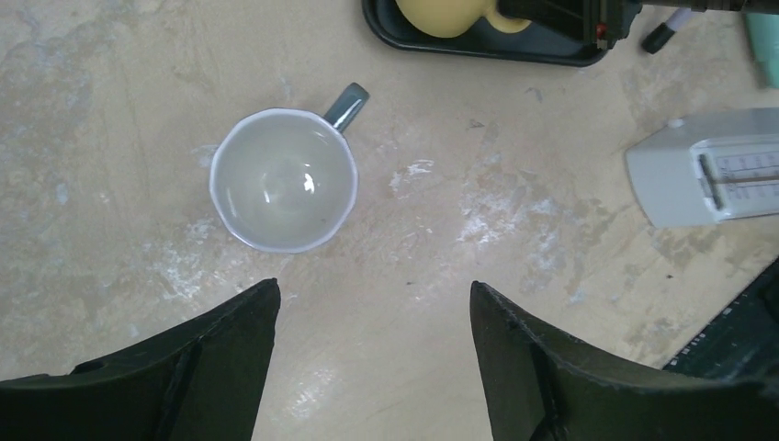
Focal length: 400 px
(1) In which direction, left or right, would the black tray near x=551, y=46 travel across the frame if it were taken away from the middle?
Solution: right
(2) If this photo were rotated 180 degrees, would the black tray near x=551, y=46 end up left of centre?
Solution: yes
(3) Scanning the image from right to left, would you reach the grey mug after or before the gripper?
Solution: after
